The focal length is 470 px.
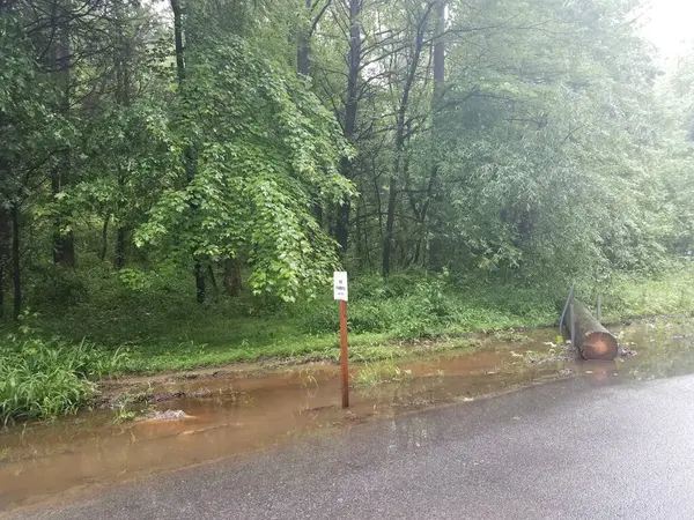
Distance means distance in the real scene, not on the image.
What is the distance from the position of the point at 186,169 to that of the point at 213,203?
5.95 ft

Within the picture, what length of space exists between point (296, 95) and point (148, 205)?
3648mm

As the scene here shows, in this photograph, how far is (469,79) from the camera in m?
11.7

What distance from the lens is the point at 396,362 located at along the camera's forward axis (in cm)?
809

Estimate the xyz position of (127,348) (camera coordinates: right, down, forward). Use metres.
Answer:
(-3.82, 1.54, 8.18)

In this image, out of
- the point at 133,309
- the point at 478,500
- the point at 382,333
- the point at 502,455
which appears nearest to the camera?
the point at 478,500

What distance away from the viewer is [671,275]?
55.2 ft

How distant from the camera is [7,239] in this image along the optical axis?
10.4m

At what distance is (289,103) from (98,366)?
5458mm

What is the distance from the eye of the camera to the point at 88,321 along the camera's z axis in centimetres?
1002

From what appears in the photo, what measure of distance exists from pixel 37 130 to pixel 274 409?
595cm

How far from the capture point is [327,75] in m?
14.6

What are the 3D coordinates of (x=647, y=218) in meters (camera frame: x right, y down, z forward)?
(9.44, -1.29, 14.75)

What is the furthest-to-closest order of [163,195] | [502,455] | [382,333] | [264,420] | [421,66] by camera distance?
[421,66] > [382,333] > [163,195] > [264,420] > [502,455]

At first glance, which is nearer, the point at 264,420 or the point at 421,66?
the point at 264,420

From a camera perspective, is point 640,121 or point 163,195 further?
point 640,121

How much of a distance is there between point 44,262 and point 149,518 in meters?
10.4

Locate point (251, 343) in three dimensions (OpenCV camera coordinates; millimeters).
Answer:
(-1817, 1596, 8930)

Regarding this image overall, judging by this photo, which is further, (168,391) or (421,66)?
(421,66)

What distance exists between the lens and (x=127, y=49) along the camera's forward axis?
993cm

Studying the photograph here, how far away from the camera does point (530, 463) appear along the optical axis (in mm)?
4352

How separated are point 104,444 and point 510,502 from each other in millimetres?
4193

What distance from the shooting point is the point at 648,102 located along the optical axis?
1431cm
